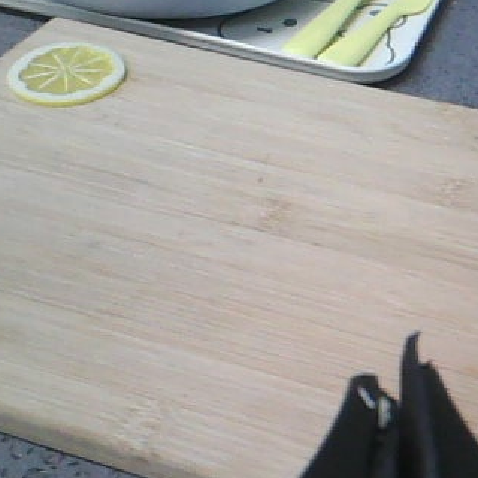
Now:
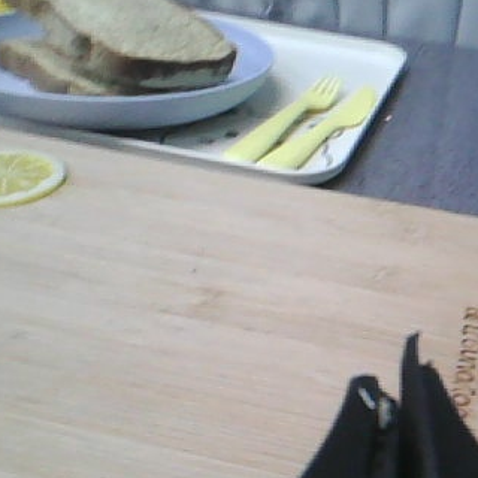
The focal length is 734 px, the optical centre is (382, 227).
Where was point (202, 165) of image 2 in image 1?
[261, 60]
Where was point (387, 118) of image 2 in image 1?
[454, 3]
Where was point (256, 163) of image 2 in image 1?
[316, 58]
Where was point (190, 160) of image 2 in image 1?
[249, 55]
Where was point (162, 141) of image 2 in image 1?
[219, 30]
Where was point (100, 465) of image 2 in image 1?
[181, 383]
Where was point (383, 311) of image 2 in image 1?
[453, 229]
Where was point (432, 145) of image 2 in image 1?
out of view
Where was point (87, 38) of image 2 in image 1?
out of view
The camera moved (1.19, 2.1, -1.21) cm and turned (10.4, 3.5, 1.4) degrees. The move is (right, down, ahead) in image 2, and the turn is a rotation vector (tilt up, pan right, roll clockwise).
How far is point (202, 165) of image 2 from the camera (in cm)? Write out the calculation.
Same point in image 1: (261, 60)
Lens distortion: small
Without the rotation = (261, 60) rotated by (-10.4, -3.5, -1.4) degrees = (215, 198)
Disparity in y = 198 - 165 = 33 px
Pixels from centre = 198 - 227 = -29 px
Depth = (focal length × move down - pixels from centre × move ahead) / disparity = (734 × 2.1 - (-29) × (-1.21)) / 33 = (1541.4 - 35.09) / 33 = 1506.31 / 33 = 45.6 cm
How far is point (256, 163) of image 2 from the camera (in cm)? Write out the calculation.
Same point in image 1: (316, 58)
Lens distortion: small
Without the rotation = (316, 58) rotated by (-10.4, -3.5, -1.4) degrees = (270, 196)
Disparity in y = 196 - 163 = 33 px
Pixels from centre = 196 - 227 = -31 px
Depth = (focal length × move down - pixels from centre × move ahead) / disparity = (734 × 2.1 - (-31) × (-1.21)) / 33 = (1541.4 - 37.51) / 33 = 1503.89 / 33 = 45.6 cm
